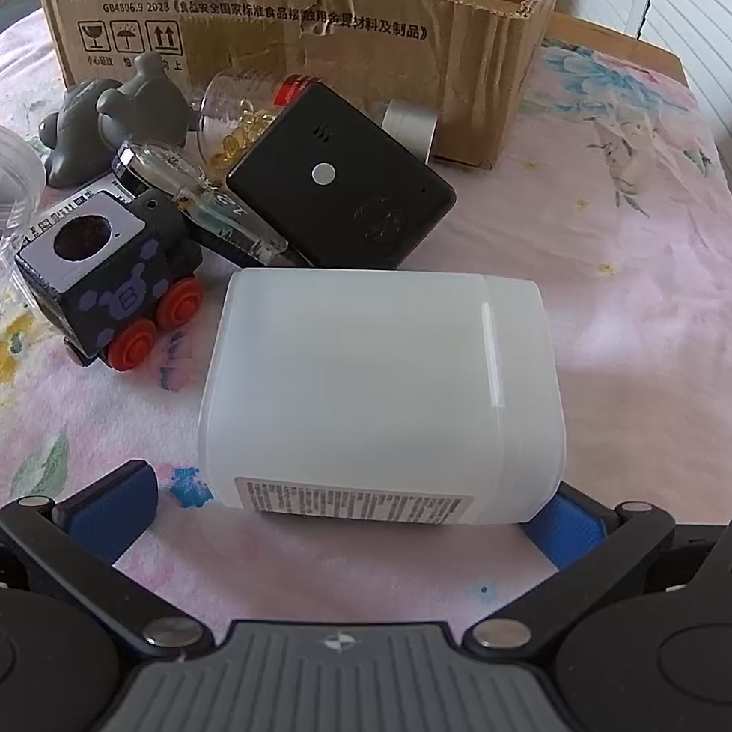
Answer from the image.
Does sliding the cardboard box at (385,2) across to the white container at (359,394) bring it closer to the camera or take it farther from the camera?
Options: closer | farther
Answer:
closer
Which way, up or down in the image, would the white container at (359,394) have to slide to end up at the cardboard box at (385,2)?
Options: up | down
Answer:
up
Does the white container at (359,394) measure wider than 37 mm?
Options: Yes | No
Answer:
Yes
